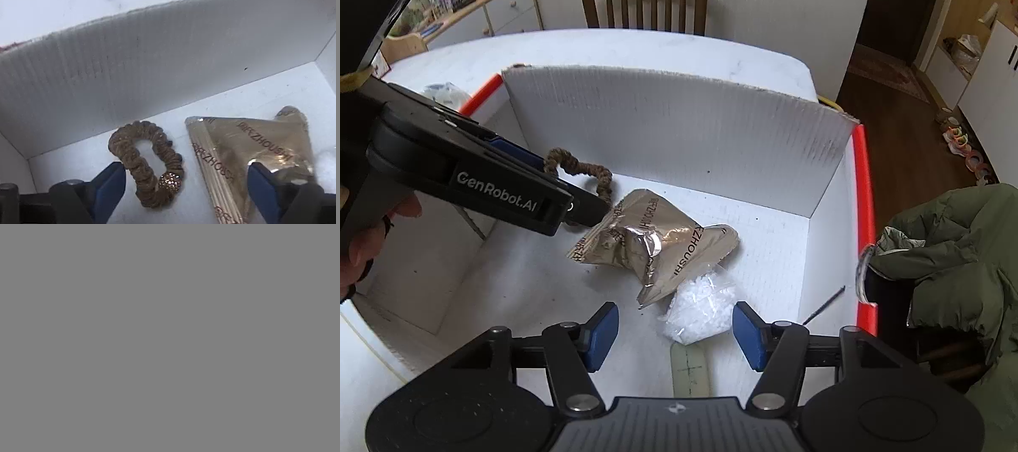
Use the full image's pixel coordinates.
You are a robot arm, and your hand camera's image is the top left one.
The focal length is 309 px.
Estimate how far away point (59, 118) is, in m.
0.178
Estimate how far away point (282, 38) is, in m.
0.223
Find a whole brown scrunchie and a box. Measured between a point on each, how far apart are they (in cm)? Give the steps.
Whole brown scrunchie: at (148, 164), depth ≈ 21.2 cm
Box: at (154, 51), depth ≈ 17.1 cm
Gap across the image ≈ 7.4 cm
Depth gap = 21.2 − 17.1 = 4.1 cm
Distance = √(gap across the image² + depth gap²) = √(7.4² + 4.1²) = 8.5 cm
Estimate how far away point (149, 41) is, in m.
0.162
